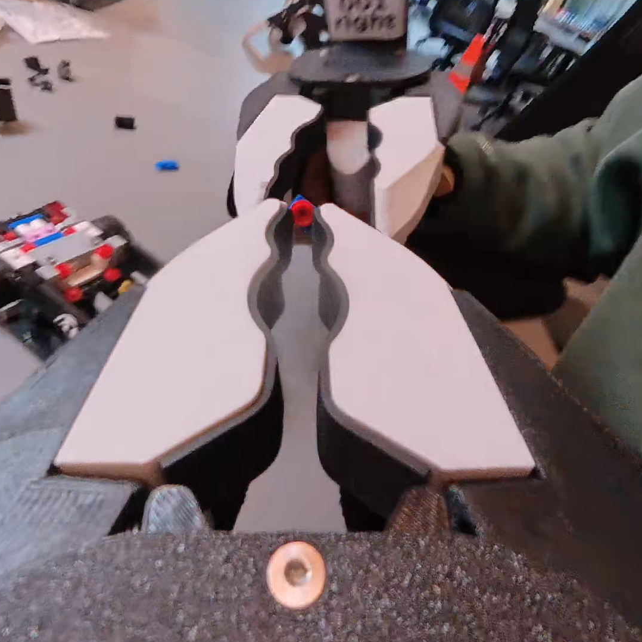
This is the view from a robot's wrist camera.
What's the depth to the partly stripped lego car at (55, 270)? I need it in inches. Its depth is about 8.7 inches.
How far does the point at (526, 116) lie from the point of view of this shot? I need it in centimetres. Around 87.4 centimetres.
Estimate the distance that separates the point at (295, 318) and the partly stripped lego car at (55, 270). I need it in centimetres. Approximately 13.6 centimetres.
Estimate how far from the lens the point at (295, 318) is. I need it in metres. Roughly 0.299 metres from the viewpoint.
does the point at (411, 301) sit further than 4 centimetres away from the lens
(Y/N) Y
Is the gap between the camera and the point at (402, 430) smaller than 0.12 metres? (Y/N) Y
